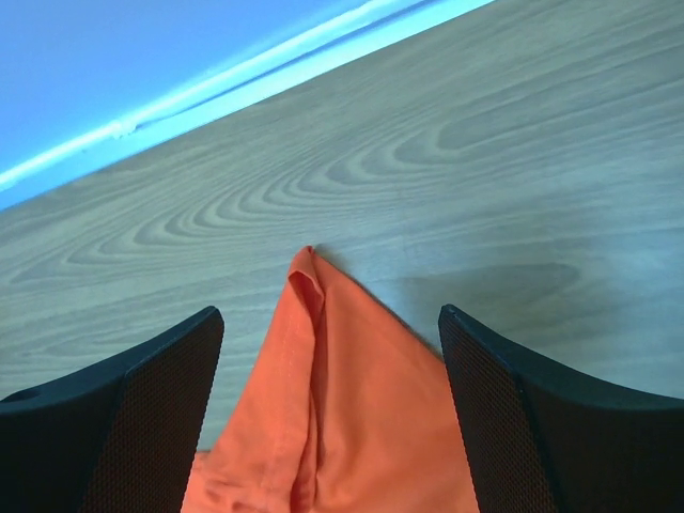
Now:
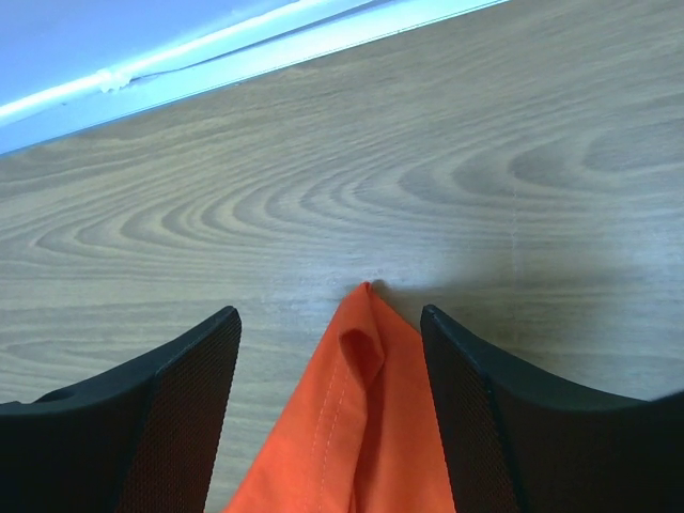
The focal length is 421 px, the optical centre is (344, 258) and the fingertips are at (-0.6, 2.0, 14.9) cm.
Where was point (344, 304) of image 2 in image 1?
[293, 262]
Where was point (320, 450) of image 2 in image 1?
[285, 371]
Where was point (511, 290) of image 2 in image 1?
[402, 237]
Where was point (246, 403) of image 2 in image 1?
[235, 354]
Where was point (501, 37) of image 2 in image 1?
[380, 71]
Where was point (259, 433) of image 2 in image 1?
[244, 375]
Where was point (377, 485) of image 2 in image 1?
[328, 390]
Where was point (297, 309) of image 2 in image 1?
[266, 275]
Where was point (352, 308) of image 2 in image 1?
[298, 263]
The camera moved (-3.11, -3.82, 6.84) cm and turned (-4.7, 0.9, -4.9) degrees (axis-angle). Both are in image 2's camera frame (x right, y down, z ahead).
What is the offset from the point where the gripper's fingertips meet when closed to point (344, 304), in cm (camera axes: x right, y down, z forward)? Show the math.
In image 1: (293, 262)
Lens distortion: small
Corrected for the turn = (293, 262) rotated by (4.7, -0.9, 4.9) degrees = (287, 223)
Shift in y = 223 - 304 = -81 px
Pixels from centre = 223 - 258 = -35 px
Depth = (focal length × move down - pixels from centre × move ahead) / shift = (421 × (-3.82) - (-35) × 6.84) / (-81) = (-1608.22 - (-239.4)) / (-81) = -1368.82 / (-81) = 16.9 cm
Right of the camera = (x - centre x) × depth / focal length = (344 - 344) × 16.9 / 421 = 0.0 cm
Down from the camera = (y - centre y) × depth / focal length = (304 - 258) × 16.9 / 421 = 1.8 cm
Offset = (right, down, depth) - fingertips = (0.0, 1.8, 16.9) - (-0.6, 2.0, 14.9) = (0.6, -0.2, 2.0) cm
Between the fingers? maybe
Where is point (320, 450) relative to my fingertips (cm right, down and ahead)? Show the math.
In image 1: (285, 371)
Lens distortion: small
Corrected for the turn = (285, 371) rotated by (4.7, -0.9, 4.9) degrees = (272, 329)
Shift in y = 329 - 450 = -121 px
Pixels from centre = 329 - 258 = 71 px
Depth = (focal length × move down - pixels from centre × move ahead) / shift = (421 × (-3.82) - 71 × 6.84) / (-121) = (-1608.22 - 485.64) / (-121) = -2093.86 / (-121) = 17.3 cm
Right of the camera = (x - centre x) × depth / focal length = (320 - 344) × 17.3 / 421 = -1.0 cm
Down from the camera = (y - centre y) × depth / focal length = (450 - 258) × 17.3 / 421 = 7.9 cm
Offset = (right, down, depth) - fingertips = (-1.0, 7.9, 17.3) - (-0.6, 2.0, 14.9) = (-0.4, 5.9, 2.4) cm
Between the fingers? no
